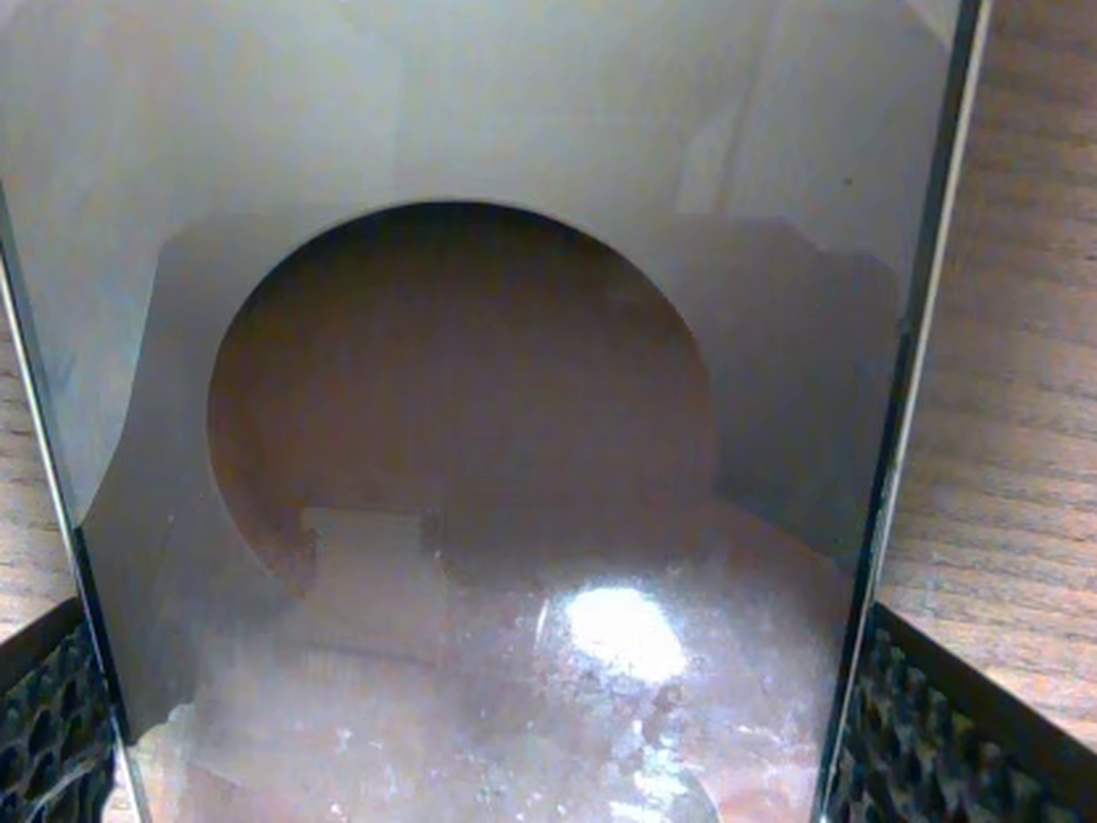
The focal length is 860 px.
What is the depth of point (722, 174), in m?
0.069
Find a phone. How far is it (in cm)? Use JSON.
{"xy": [464, 156], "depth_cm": 6.9}
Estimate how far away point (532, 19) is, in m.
0.064
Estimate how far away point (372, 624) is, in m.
0.086
